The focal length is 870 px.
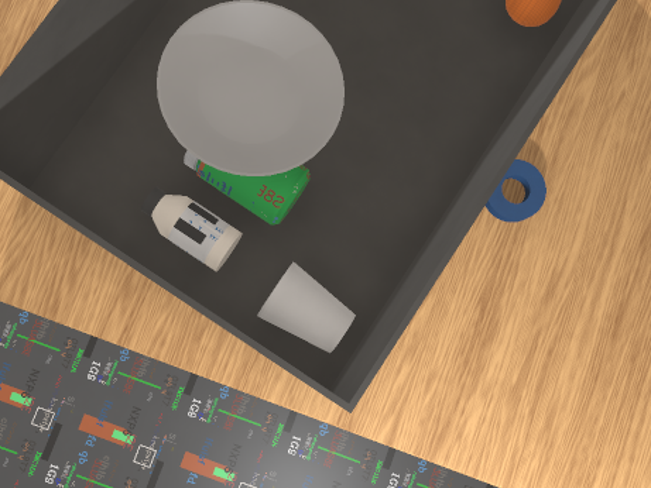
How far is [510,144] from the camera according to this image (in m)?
0.796

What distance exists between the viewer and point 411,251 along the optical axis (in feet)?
3.147

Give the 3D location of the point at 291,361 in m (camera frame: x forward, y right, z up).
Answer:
(0.934, -0.036, -0.126)

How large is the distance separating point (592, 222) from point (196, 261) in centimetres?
44.4

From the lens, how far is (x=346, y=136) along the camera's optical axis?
0.970 metres

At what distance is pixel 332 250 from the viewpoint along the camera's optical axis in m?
0.953

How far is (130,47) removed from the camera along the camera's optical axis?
95.5 centimetres

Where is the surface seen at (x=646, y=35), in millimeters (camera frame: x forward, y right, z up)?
(1015, 373, 243)

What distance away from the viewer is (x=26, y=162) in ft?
2.897

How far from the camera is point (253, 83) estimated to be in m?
0.900

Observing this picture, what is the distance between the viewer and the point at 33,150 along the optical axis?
0.879 meters

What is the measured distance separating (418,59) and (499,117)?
112mm

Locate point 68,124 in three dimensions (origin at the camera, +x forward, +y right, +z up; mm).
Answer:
(927, -273, 127)

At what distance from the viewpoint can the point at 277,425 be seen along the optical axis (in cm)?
181.5
